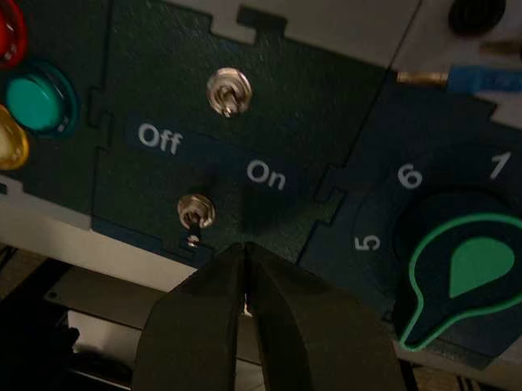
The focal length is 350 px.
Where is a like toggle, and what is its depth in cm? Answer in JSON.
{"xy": [228, 90], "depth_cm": 12.4}
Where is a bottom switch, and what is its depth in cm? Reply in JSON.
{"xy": [196, 212], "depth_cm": 14.7}
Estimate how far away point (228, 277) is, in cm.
10.2
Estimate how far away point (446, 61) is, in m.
0.105
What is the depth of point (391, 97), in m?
0.113
